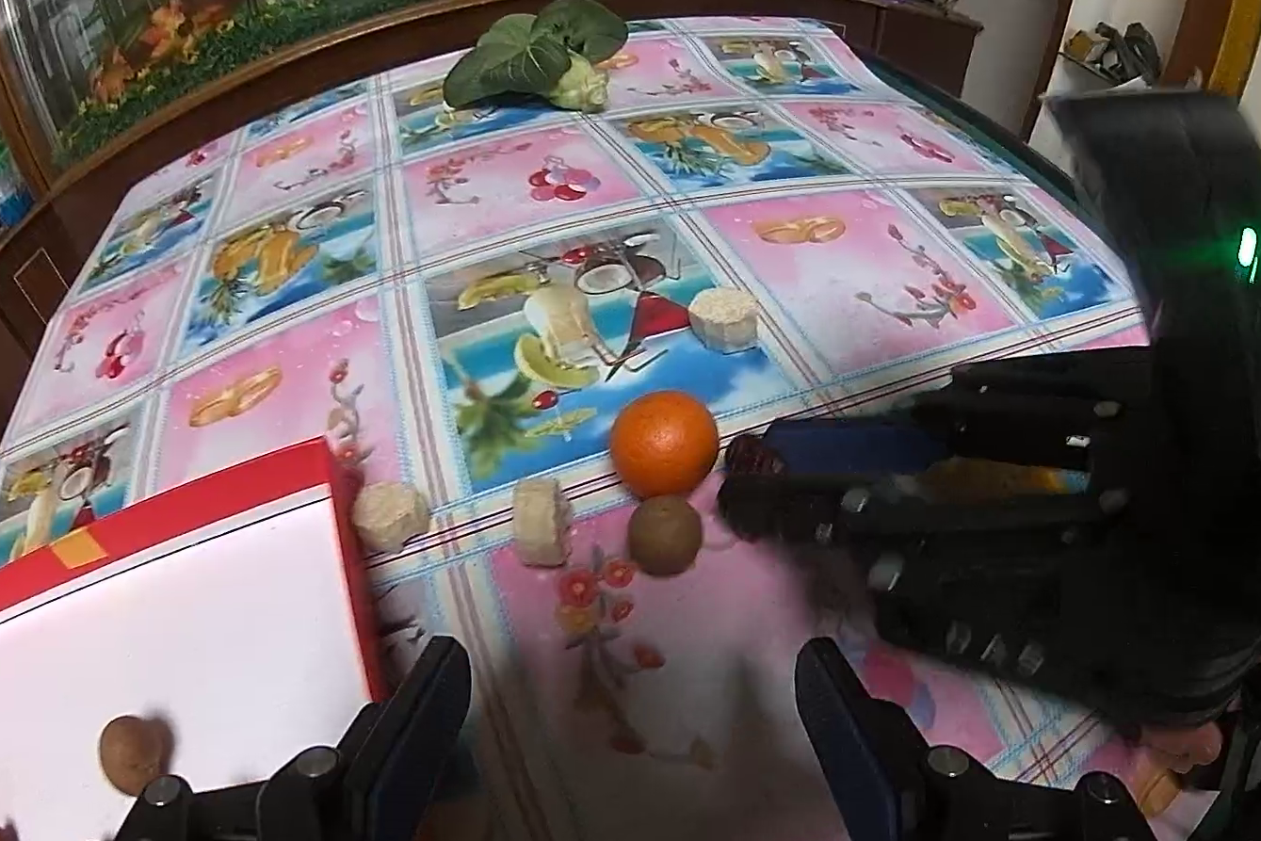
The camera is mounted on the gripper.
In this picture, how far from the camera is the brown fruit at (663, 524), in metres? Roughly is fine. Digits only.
0.16
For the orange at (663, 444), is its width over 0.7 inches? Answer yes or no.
Yes.
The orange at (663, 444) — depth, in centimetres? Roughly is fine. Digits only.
17
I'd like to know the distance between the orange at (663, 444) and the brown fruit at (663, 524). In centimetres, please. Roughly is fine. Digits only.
2
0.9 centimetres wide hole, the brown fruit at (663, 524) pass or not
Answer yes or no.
No.
